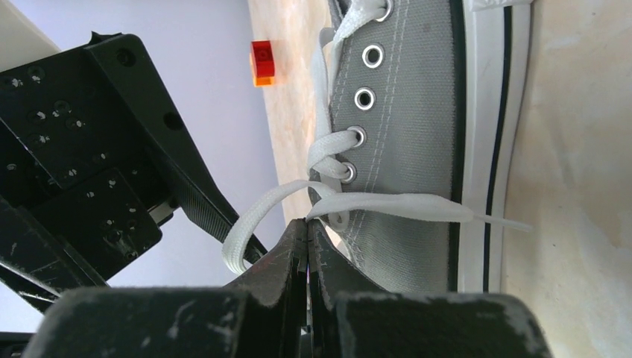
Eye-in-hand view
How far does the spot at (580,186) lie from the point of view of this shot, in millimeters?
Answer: 100 millimeters.
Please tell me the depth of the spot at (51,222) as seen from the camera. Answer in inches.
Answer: Looks like 5.5 inches.
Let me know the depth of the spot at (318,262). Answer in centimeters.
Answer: 9.2 centimeters or so.
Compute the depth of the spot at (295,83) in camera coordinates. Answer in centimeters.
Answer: It's 43.7 centimeters away.
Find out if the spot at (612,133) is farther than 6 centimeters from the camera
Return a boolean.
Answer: true
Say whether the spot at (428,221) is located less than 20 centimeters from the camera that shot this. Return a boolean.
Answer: true
